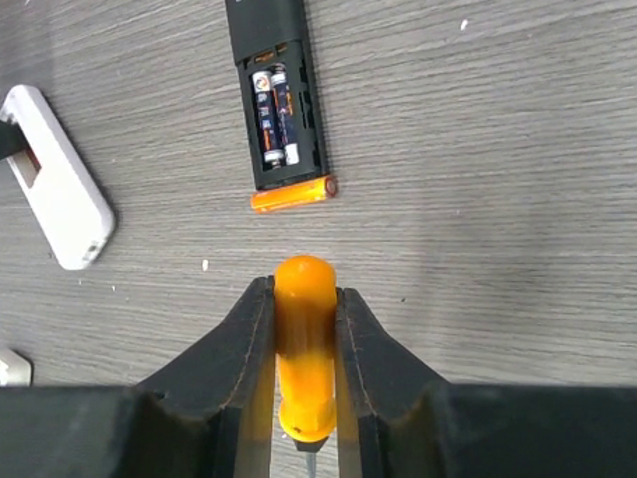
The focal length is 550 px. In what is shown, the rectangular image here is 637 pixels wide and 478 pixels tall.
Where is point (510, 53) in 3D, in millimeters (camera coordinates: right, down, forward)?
(72, -69, 203)

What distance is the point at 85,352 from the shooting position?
35.5 centimetres

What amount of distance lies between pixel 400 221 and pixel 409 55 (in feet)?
0.227

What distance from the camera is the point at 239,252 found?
0.280 metres

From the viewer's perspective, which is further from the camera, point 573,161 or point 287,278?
point 573,161

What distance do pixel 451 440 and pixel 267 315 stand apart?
0.086 meters

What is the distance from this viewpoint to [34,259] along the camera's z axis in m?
0.383

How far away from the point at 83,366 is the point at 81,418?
36.2 cm

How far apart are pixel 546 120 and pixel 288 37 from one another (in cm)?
11.6

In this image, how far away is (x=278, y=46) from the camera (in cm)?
24.5

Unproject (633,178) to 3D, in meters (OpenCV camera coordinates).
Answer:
(0.107, -0.021, 0.184)

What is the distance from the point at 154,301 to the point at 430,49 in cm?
20.5

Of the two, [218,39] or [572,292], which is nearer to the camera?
[572,292]

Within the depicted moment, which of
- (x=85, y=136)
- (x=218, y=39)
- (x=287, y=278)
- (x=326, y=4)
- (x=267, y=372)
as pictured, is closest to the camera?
(x=267, y=372)

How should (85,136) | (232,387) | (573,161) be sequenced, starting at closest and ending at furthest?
(232,387)
(573,161)
(85,136)

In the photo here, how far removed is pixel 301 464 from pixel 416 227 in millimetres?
131

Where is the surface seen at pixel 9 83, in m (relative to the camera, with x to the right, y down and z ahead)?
(-0.224, -0.113, 0.389)

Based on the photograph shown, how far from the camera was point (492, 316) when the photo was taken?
0.213 m

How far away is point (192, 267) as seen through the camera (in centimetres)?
29.9

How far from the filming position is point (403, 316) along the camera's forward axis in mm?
233

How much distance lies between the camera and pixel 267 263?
271 millimetres

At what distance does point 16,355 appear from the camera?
395 millimetres

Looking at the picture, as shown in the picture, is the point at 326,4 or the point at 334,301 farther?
the point at 326,4
